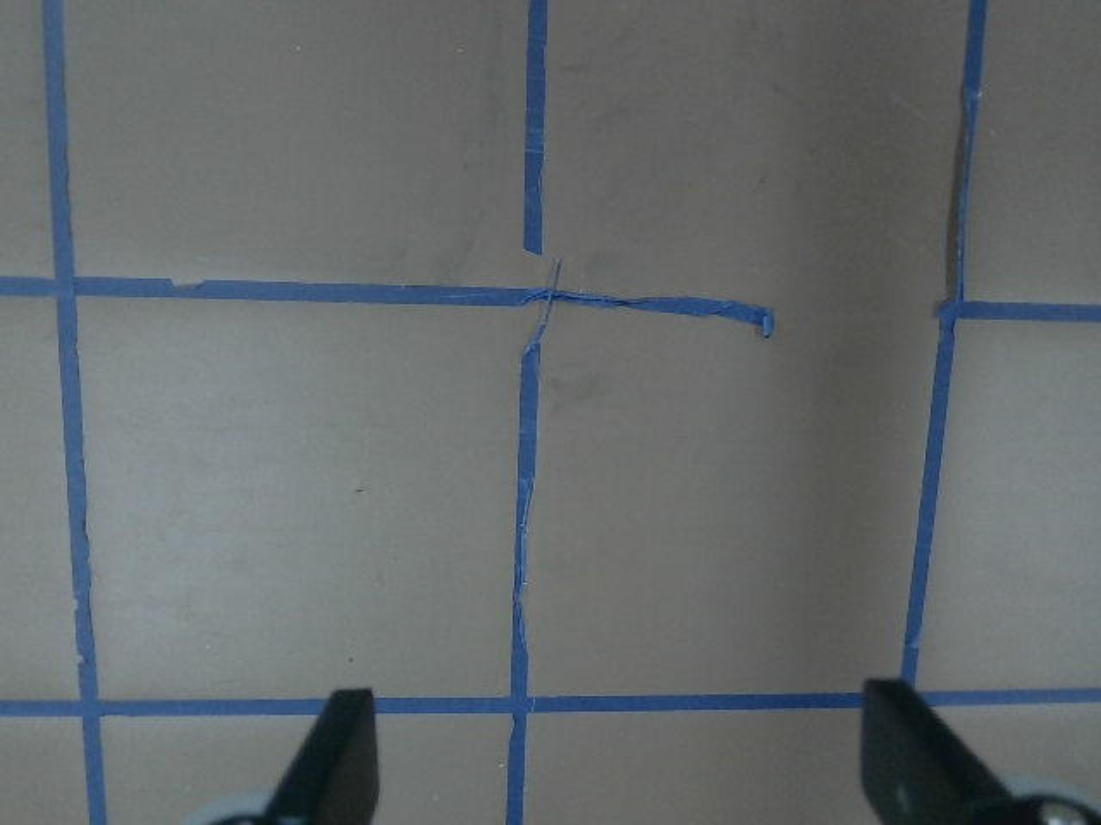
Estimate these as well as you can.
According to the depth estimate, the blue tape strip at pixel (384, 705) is 47 cm from the camera.
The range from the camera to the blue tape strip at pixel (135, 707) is 46 cm.
